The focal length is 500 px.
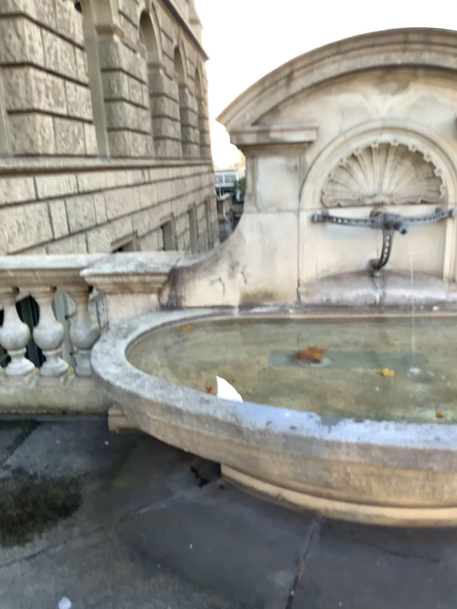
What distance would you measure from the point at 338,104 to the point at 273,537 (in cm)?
216

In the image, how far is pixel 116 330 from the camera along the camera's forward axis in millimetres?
2662

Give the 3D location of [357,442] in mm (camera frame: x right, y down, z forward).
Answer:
(409, 457, 1573)

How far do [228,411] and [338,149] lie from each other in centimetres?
167

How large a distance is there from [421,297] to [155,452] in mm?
1770

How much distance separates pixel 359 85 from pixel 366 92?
53 mm

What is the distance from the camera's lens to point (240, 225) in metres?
2.84

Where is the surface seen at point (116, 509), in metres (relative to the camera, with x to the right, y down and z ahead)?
(-0.54, 1.04, 2.44)

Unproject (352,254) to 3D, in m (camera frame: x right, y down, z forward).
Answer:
(0.74, -0.26, 2.94)

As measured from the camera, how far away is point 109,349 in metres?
2.38

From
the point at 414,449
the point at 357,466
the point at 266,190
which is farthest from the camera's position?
the point at 266,190

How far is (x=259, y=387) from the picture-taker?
2.84 metres

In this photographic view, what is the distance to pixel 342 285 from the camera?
293 centimetres

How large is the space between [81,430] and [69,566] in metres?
1.16

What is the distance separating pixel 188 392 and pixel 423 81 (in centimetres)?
196

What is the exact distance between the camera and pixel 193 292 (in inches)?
118

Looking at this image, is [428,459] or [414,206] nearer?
[428,459]

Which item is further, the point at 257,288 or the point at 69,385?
the point at 69,385

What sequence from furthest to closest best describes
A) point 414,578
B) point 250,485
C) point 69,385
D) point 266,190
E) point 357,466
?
point 69,385, point 266,190, point 250,485, point 414,578, point 357,466

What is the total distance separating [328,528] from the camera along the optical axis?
225 centimetres

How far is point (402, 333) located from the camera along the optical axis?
2910 mm

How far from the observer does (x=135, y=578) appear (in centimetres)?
203

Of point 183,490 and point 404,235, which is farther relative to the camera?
point 404,235
